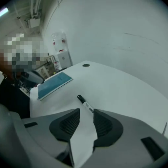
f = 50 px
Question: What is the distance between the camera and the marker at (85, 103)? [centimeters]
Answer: 16

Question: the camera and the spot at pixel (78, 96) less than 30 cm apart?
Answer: yes

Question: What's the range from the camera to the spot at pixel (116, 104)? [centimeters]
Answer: 15

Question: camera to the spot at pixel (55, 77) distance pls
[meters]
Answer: 0.32

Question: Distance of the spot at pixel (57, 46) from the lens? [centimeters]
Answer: 88

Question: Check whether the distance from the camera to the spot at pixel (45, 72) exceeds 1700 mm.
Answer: no

